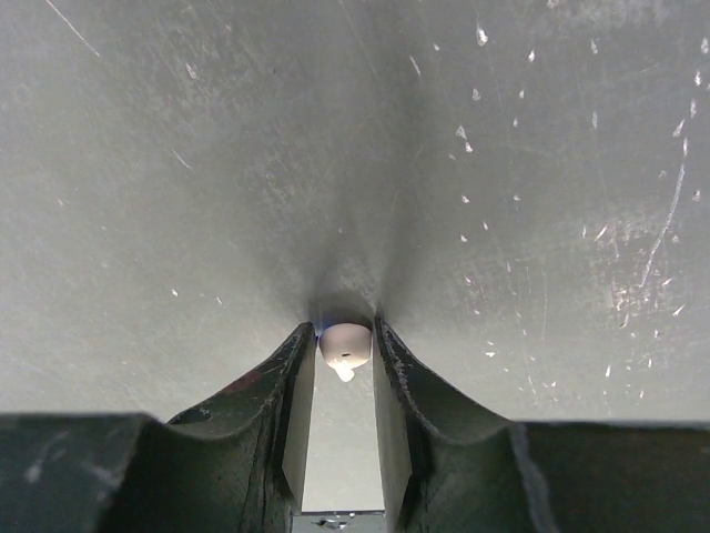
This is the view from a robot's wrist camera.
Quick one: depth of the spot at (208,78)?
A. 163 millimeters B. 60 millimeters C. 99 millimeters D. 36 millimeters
C
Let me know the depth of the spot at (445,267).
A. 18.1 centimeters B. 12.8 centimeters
B
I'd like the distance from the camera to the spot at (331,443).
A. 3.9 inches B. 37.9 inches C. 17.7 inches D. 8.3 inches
D
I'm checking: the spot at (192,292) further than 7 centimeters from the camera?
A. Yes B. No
A
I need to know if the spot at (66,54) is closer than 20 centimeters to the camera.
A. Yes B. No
A
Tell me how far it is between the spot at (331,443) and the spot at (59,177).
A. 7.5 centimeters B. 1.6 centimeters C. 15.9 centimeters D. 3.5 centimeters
C
